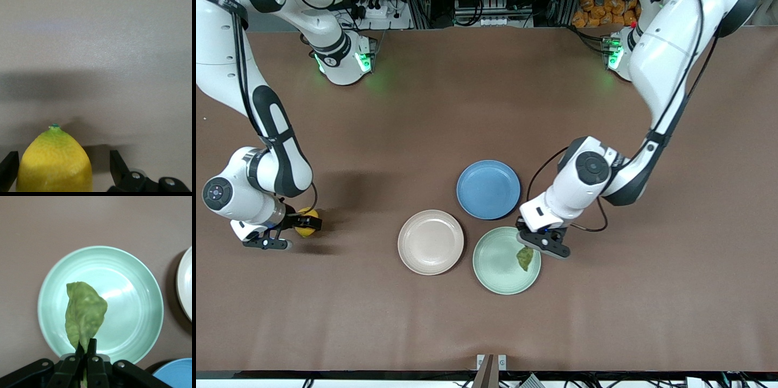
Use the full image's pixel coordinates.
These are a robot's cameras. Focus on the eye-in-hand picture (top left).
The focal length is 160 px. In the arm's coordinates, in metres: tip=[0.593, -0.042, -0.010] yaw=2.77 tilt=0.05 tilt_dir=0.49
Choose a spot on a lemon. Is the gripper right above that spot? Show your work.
Lemon: pixel (54, 164)
Spot straight below the gripper: (64, 153)
Error right in the image: about -0.002 m
Error up in the image: about 0.022 m (as if seen from straight overhead; perspective puts the point's pixel below the landing spot)
Image right, in the arm's axes = (cos(yaw), sin(yaw)) = (cos(2.77), sin(2.77)) = (-0.932, 0.363)
Image up, in the arm's axes = (-sin(yaw), cos(yaw)) = (-0.363, -0.932)
Move = error right * image right + error up * image up = -0.002 * (-0.932, 0.363) + 0.022 * (-0.363, -0.932) = (-0.006, -0.021) m
Goal = tip + move = (0.593, -0.042) + (-0.006, -0.021) = (0.587, -0.063) m
Distance to move = sqrt((-0.006)^2 + (-0.021)^2) = 0.022 m
Lined up (within 0.02 m)? 0.022 >= 0.02, so no
